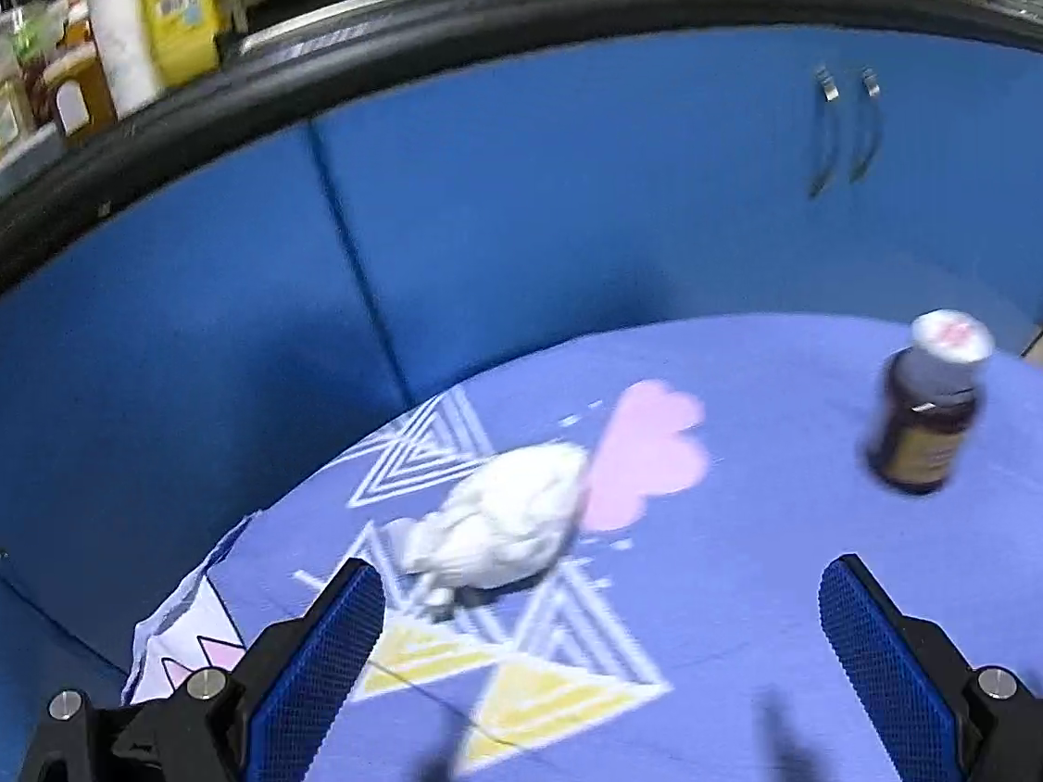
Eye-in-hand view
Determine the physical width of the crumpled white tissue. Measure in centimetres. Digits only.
4.5
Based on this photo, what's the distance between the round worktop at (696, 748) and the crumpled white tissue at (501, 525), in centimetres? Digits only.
9.8
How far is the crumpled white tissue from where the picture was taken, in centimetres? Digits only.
19.1
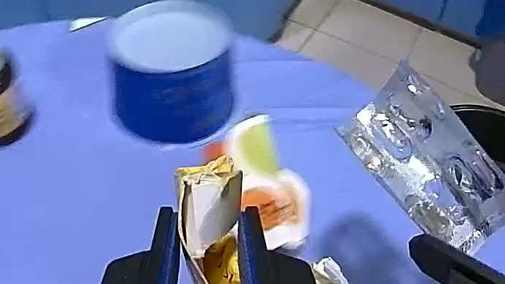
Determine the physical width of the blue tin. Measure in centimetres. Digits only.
6.9
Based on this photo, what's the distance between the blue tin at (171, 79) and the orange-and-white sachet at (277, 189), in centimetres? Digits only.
8.0
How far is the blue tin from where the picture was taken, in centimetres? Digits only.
23.3
